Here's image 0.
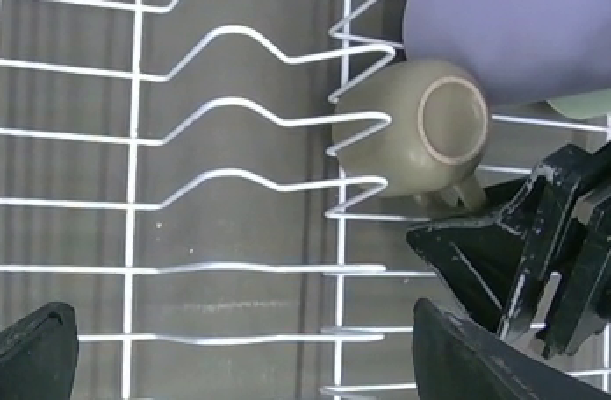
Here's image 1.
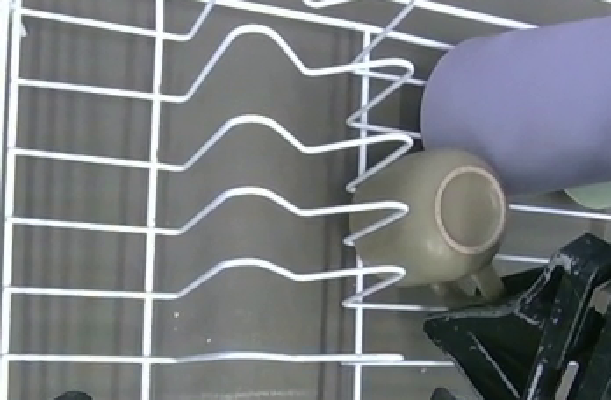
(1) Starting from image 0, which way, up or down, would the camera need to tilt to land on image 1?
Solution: up
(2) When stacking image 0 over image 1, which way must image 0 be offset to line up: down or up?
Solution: down
